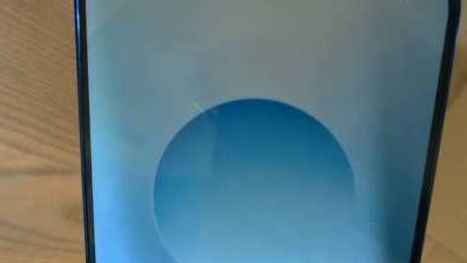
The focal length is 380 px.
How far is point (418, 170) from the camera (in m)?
0.078
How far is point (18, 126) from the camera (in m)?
0.296
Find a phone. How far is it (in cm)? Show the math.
Pixel: (264, 71)
Edges: (83, 176), (432, 176)
Span in the image = 432 - 83 = 349 px
Actual span ~ 7.3 cm
Distance from the camera = focal length * actual span / span in the image = 380 * 7.3 / 349 = 7.9 cm
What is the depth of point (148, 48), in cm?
7.2
